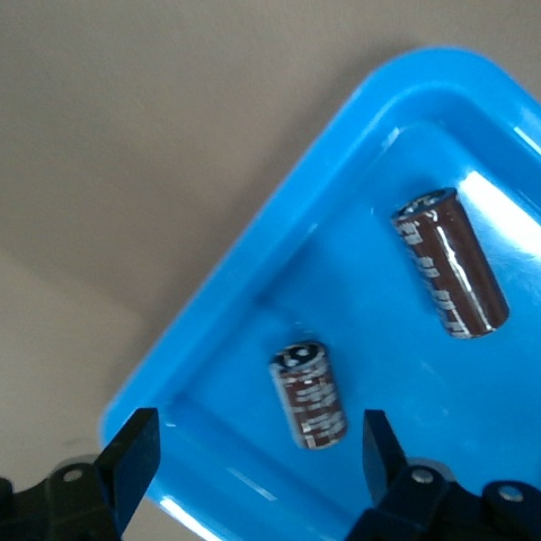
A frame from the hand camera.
Which direction, right or left from the camera's perspective, does the longer capacitor near (x=450, y=263) travel if someone pushes it directly toward the short capacitor near (x=309, y=392)? -> Left
Should an alarm that triggers when the longer capacitor near (x=450, y=263) is right of the gripper in the camera view stay silent? -> No
